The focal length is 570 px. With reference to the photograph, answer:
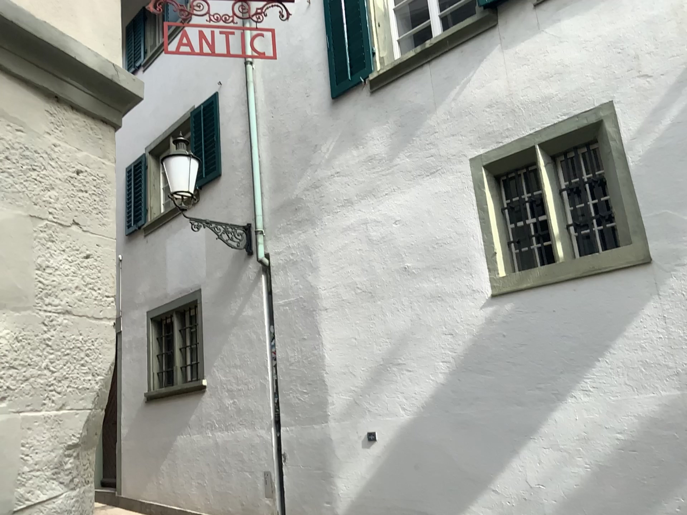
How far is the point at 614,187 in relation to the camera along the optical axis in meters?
4.40

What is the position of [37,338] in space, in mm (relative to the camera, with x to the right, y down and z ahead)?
(-894, 239, 1706)

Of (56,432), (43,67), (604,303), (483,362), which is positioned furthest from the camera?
(483,362)

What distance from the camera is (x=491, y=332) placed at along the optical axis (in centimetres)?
495

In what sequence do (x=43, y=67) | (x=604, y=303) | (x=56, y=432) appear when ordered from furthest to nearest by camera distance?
(x=604, y=303) > (x=43, y=67) > (x=56, y=432)

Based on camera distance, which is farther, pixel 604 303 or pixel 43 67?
pixel 604 303

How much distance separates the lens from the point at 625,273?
4254 millimetres

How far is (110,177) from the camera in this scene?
209 centimetres

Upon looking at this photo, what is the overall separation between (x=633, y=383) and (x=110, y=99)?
3.86 metres

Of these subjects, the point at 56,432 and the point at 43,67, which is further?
the point at 43,67

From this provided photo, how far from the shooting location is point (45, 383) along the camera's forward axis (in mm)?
1696

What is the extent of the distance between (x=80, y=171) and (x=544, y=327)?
3.79 m

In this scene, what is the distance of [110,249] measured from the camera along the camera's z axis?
2.01 metres

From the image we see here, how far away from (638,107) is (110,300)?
4086 millimetres

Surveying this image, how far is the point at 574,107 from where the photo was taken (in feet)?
15.4

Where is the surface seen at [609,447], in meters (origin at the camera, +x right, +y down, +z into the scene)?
(1.97, 1.38, 4.16)

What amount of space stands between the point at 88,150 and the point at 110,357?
0.73 metres

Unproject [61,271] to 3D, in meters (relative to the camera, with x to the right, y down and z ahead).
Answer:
(-0.87, 0.04, 1.82)

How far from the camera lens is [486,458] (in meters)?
4.82

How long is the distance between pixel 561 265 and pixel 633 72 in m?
1.57

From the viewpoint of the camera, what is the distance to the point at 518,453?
4.63 m

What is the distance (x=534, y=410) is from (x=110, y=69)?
396 centimetres

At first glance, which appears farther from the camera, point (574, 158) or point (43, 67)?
point (574, 158)
